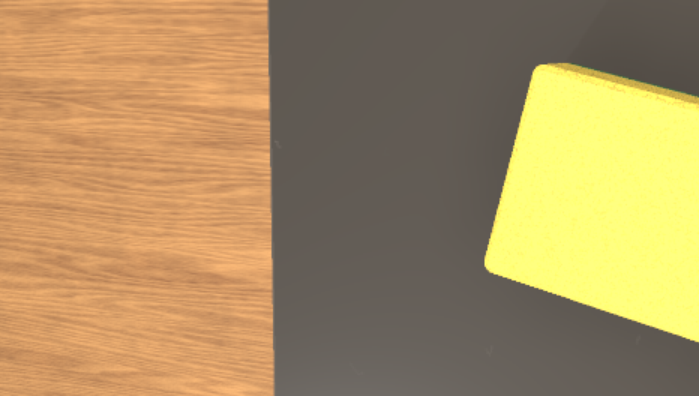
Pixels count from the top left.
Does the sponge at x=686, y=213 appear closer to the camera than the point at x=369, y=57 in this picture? Yep
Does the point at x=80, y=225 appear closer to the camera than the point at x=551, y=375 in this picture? Nope
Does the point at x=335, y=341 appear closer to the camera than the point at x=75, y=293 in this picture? Yep
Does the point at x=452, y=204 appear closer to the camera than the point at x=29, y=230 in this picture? Yep
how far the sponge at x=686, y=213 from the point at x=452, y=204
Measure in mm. 101 mm
